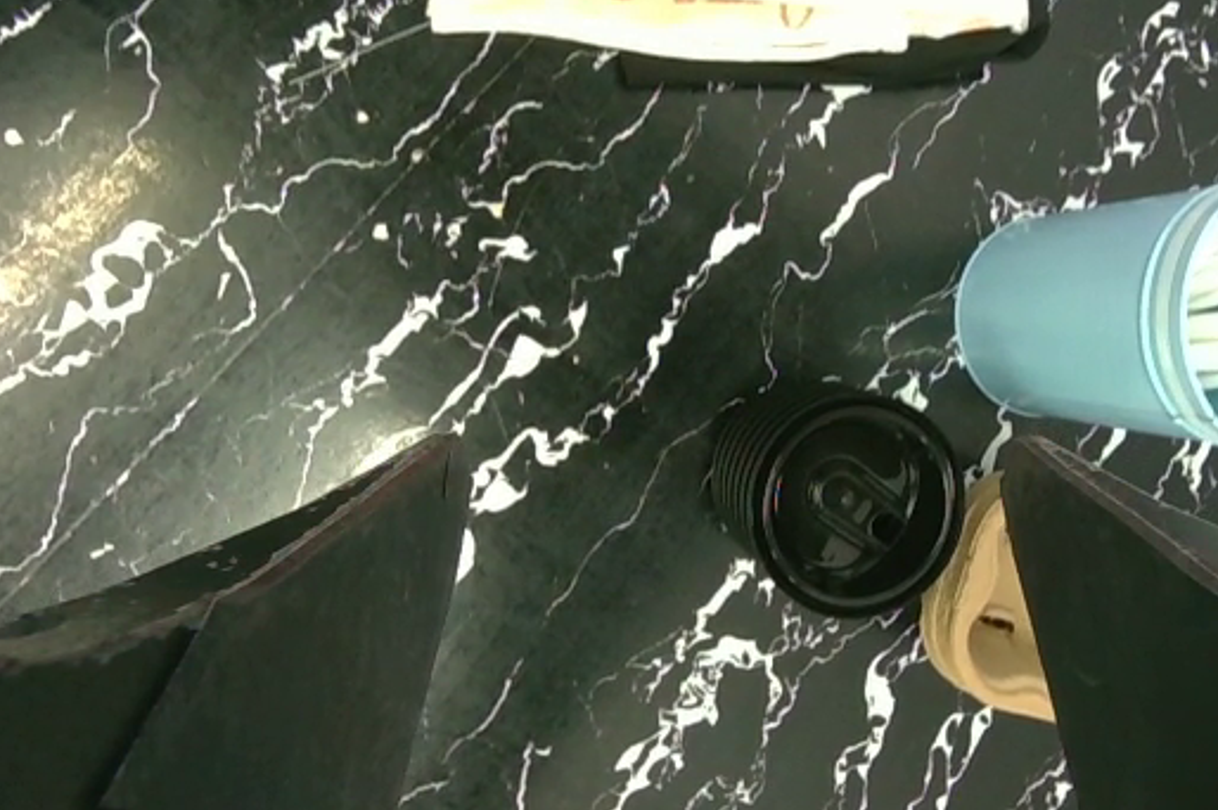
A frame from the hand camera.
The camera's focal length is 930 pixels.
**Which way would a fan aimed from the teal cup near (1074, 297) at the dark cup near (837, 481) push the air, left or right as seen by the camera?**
left

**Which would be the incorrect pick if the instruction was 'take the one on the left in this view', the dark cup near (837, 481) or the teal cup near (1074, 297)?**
the teal cup

